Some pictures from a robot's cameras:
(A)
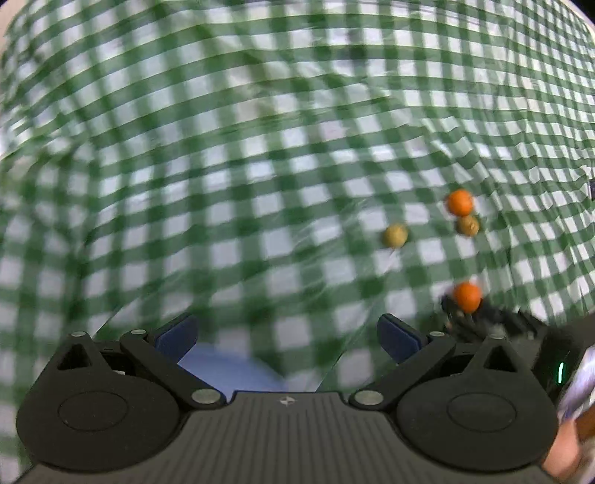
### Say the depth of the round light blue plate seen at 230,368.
23.5 centimetres

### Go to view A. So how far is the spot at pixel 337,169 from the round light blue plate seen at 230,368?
28.6 centimetres

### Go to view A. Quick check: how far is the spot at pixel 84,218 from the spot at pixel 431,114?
60.8 centimetres

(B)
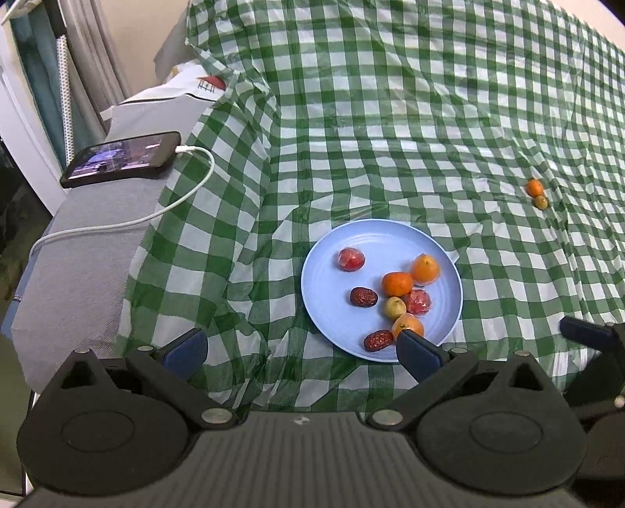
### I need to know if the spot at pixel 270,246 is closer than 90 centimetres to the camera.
Yes

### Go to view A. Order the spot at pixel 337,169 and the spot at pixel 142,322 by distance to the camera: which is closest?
The spot at pixel 142,322

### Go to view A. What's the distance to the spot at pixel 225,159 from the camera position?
39.4 centimetres

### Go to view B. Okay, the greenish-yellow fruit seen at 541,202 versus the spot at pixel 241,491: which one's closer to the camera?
The spot at pixel 241,491

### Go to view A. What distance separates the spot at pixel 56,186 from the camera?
29.2 centimetres

